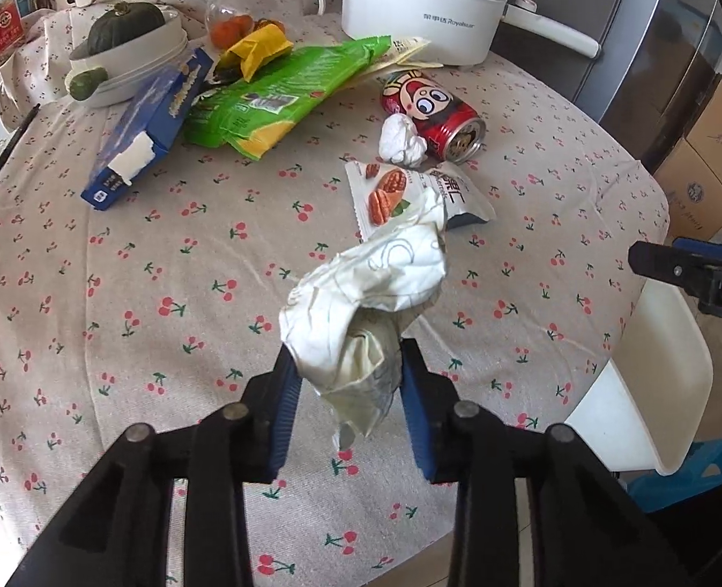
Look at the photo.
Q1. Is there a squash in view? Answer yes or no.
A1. yes

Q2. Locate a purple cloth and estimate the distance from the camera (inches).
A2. not in view

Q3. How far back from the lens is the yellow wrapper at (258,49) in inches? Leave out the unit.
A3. 8.8

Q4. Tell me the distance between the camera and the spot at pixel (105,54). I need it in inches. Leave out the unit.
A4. 7.5

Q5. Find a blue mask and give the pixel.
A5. blue mask not found

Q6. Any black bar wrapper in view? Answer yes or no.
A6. no

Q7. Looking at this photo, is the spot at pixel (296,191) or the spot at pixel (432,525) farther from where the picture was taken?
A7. spot at pixel (296,191)

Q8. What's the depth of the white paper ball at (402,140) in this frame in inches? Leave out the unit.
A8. 8.5

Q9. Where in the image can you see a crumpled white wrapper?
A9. (363,315)

